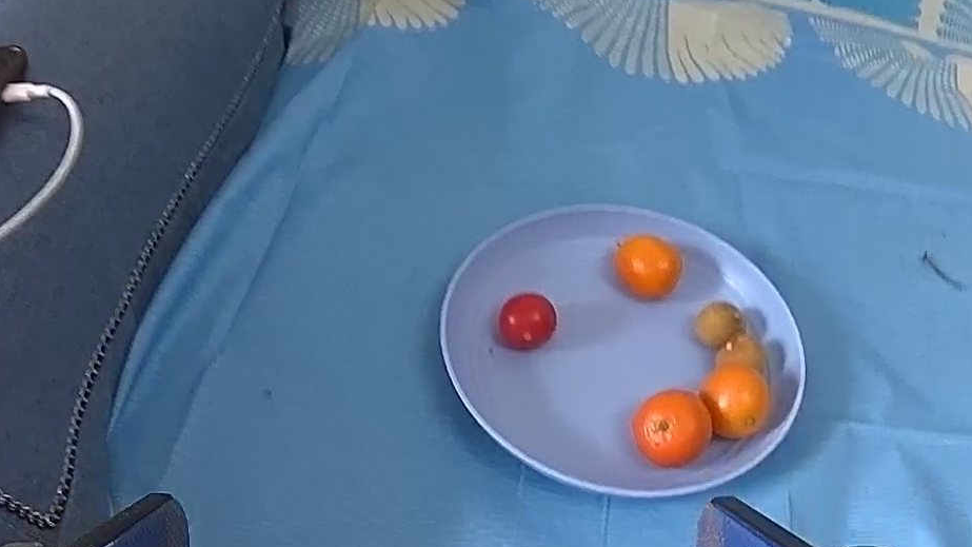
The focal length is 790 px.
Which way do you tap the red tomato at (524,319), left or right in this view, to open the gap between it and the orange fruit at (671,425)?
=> Left.
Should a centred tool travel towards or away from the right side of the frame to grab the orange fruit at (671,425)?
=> Towards.
